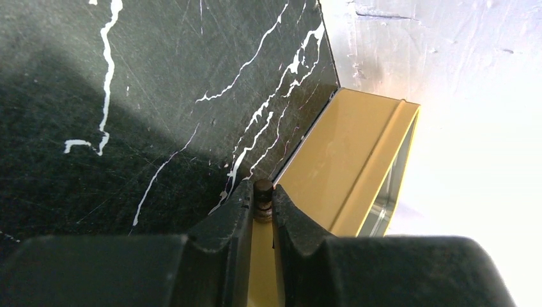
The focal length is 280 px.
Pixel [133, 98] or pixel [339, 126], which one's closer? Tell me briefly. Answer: pixel [133, 98]
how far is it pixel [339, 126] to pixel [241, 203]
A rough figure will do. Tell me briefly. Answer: I get 10 centimetres.
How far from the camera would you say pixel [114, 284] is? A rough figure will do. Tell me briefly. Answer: The camera is 3 centimetres from pixel [114, 284].
